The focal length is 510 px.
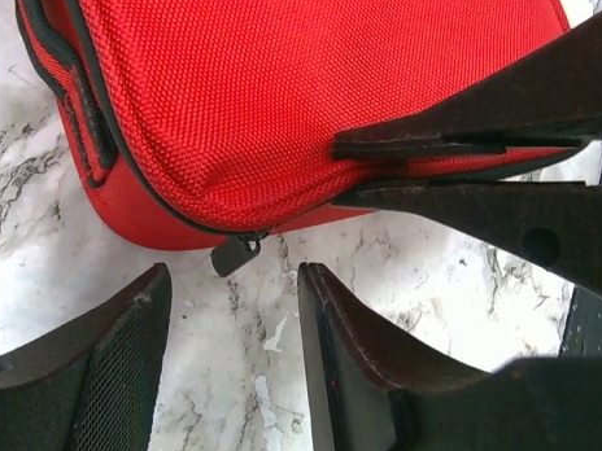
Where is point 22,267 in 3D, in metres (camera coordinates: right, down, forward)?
(-0.108, 0.016, 0.189)

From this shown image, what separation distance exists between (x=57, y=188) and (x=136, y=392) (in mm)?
132

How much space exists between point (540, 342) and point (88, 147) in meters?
0.286

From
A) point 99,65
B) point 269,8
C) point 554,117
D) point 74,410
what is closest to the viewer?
point 74,410

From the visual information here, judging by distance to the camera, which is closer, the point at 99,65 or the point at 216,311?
the point at 99,65

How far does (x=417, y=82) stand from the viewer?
0.597 feet

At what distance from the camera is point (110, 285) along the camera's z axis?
20.4 centimetres

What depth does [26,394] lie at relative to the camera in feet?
0.163

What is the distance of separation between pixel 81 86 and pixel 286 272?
0.424ft

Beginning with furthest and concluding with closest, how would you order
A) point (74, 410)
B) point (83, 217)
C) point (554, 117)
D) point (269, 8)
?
point (83, 217)
point (269, 8)
point (554, 117)
point (74, 410)

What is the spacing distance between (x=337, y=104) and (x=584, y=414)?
0.138m

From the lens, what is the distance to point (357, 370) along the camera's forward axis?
7.5 centimetres

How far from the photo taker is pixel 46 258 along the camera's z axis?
0.635ft

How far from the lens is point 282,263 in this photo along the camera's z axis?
9.69 inches

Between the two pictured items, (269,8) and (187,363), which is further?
(187,363)

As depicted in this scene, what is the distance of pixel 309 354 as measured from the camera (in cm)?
11.9

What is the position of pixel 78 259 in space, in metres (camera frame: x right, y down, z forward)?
(-0.090, 0.014, 0.200)

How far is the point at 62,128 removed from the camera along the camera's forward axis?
20.6cm

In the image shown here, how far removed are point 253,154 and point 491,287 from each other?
8.63 inches

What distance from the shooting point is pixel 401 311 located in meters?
0.276

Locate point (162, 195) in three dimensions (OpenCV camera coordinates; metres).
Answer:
(-0.035, -0.008, 0.125)

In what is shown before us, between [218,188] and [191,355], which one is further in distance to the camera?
[191,355]

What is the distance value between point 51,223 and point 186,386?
0.087m
